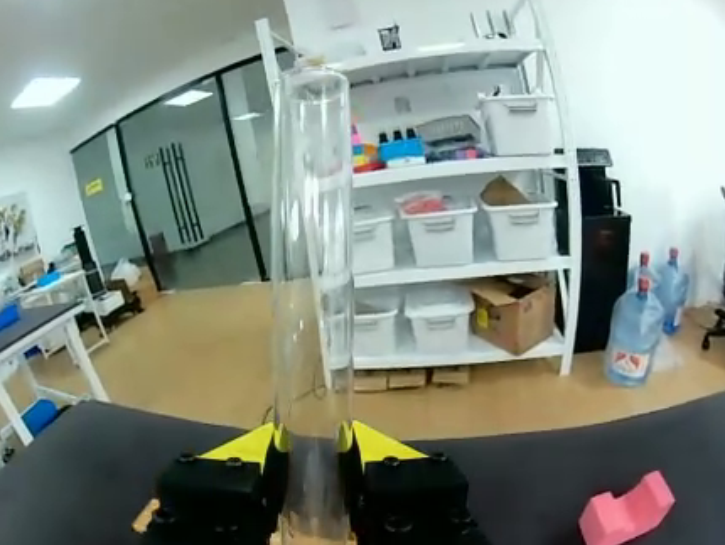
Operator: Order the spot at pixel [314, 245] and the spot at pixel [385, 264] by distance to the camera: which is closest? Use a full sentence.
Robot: The nearer to the camera, of the spot at pixel [314, 245] and the spot at pixel [385, 264], is the spot at pixel [314, 245].
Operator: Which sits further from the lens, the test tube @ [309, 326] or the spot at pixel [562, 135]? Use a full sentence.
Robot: Between the spot at pixel [562, 135] and the test tube @ [309, 326], the object deeper in the scene is the spot at pixel [562, 135].
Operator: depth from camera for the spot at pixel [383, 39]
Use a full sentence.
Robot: The spot at pixel [383, 39] lies at roughly 1.20 meters from the camera.
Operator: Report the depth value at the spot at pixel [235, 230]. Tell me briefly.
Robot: The spot at pixel [235, 230] sits 3.45 meters from the camera.
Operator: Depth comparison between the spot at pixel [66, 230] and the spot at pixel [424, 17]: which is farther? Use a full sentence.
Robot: Looking at the spot at pixel [66, 230] and the spot at pixel [424, 17], the one further back is the spot at pixel [66, 230].
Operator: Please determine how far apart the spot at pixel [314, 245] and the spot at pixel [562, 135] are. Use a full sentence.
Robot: Going straight from the spot at pixel [314, 245] to the spot at pixel [562, 135] covers 1.42 meters.
